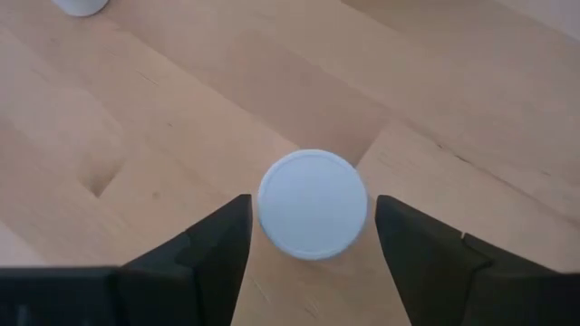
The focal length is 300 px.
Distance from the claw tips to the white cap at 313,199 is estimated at 0.006 m.
